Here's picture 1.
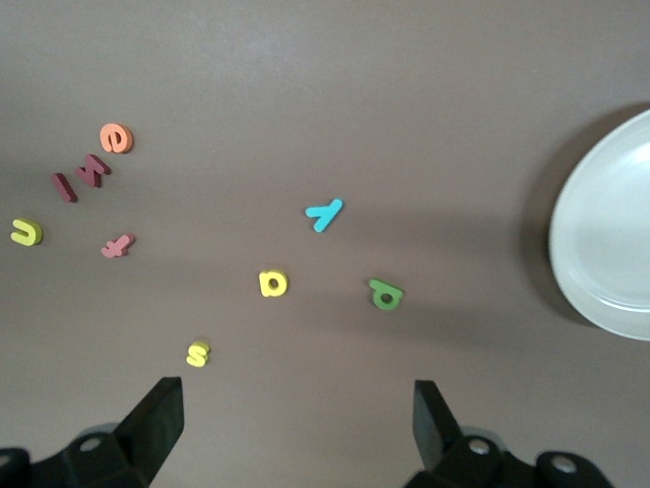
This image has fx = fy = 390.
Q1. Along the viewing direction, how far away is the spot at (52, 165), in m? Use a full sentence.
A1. Looking through the camera, the spot at (52, 165) is about 0.370 meters away.

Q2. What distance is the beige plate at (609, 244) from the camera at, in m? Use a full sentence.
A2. The beige plate at (609, 244) is at a depth of 0.332 meters.

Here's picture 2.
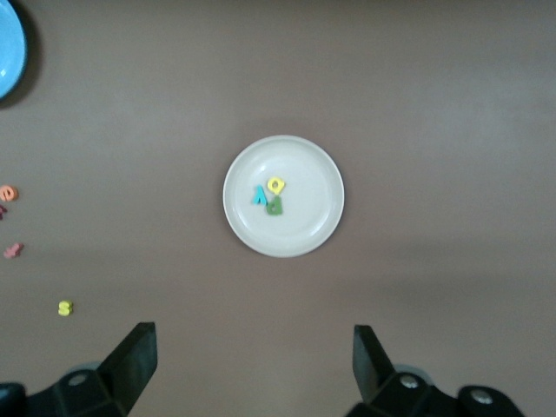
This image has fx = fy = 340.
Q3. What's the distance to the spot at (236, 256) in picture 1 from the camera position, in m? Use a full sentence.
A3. Seen from the camera, the spot at (236, 256) in picture 1 lies at a depth of 0.377 meters.

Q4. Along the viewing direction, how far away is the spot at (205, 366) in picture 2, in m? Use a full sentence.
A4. Along the camera's viewing axis, the spot at (205, 366) in picture 2 is 0.614 meters out.

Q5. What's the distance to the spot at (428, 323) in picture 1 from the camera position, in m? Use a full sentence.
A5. The scene depth at the spot at (428, 323) in picture 1 is 0.375 meters.

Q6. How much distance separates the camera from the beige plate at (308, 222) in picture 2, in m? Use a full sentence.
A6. From where the picture was taken, the beige plate at (308, 222) in picture 2 is about 0.574 meters away.

